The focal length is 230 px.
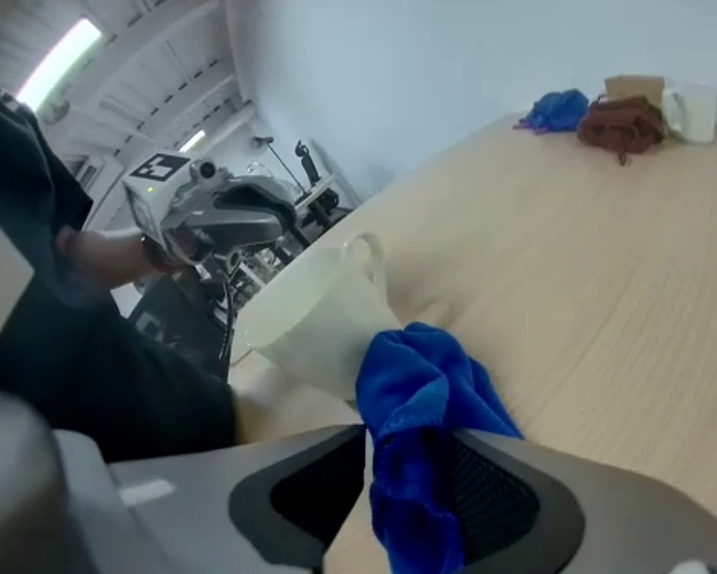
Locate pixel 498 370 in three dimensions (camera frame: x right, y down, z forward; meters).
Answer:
(0.087, 0.052, 0.120)

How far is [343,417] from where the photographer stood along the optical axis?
0.547ft

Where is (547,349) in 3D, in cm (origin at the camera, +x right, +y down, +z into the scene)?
(11.5, 3.6, 10.7)

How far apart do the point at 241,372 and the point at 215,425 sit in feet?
0.38

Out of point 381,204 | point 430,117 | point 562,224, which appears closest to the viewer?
point 562,224

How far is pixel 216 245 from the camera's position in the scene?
211 mm

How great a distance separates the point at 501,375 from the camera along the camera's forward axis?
11.6 cm

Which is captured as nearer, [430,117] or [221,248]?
[221,248]

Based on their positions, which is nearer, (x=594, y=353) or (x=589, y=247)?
(x=594, y=353)

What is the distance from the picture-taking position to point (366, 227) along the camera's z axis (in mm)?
439

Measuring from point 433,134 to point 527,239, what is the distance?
1.14m

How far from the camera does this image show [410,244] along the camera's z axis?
0.29 metres

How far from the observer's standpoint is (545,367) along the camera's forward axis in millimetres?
101

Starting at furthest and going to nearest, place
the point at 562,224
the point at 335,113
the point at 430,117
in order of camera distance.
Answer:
the point at 335,113
the point at 430,117
the point at 562,224

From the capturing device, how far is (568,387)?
8.5 centimetres

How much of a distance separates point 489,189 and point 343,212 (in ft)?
9.54

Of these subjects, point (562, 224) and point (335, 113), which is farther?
point (335, 113)

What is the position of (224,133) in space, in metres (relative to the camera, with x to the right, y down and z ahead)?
(-2.337, -2.604, 3.448)

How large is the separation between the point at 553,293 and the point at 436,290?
10.2 cm

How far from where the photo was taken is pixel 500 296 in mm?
157

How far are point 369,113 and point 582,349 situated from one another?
169.4 cm

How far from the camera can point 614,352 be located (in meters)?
0.08
